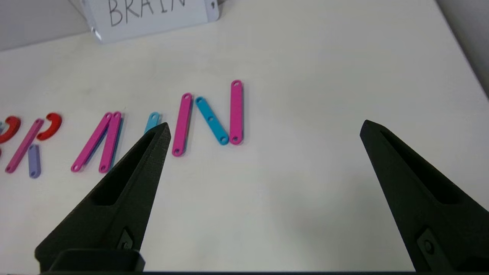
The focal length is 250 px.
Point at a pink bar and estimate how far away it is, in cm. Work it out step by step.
Location: (29, 138)
Edges: (8, 172), (41, 118)
Apparent span = √((41 − 8)² + (172 − 118)²) = 63 px
Actual span ≈ 12.7 cm
Distance = focal length × actual span / apparent span = 250 × 12.7 / 63 = 50.4 cm
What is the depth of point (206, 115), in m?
0.43
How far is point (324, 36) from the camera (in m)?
0.46
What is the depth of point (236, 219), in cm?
33.3
